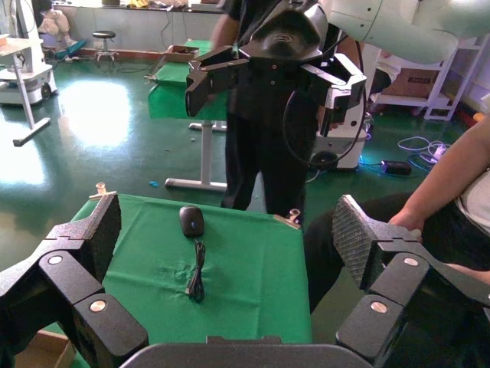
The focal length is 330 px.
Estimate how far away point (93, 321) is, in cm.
8.2
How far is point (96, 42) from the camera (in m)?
4.864
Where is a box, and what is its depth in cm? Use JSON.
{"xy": [414, 82], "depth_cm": 332.6}
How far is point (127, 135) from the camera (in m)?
2.877
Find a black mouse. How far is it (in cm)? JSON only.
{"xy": [191, 216], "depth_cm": 82.6}
